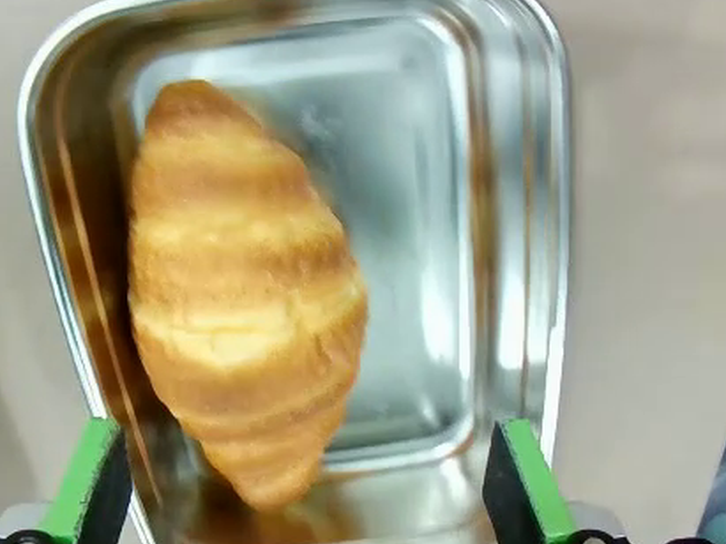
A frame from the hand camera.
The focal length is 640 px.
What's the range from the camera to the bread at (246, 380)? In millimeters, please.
Approximately 167 mm
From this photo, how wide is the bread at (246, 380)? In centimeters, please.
Approximately 6.7 cm
